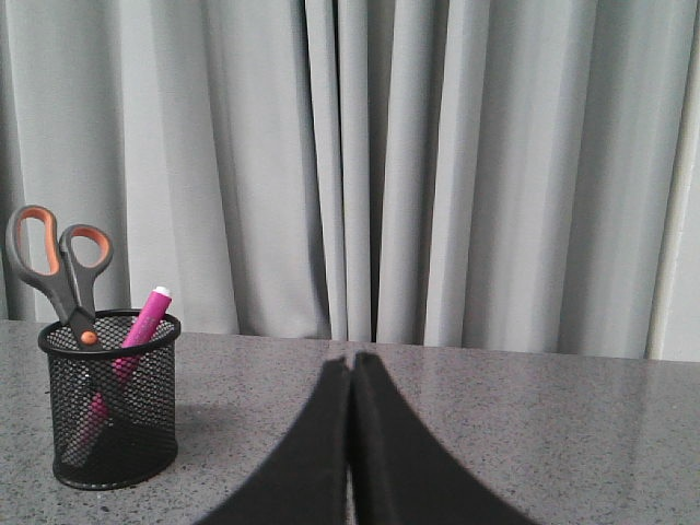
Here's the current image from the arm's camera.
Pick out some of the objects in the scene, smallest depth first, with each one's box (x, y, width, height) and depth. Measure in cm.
1. black mesh pen holder: [38, 310, 142, 180]; 36.3 cm
2. pink marker: [62, 287, 110, 180]; 36.5 cm
3. scissors with orange handle: [7, 206, 106, 147]; 39.5 cm
4. gray curtain: [0, 0, 698, 357]; 64.4 cm

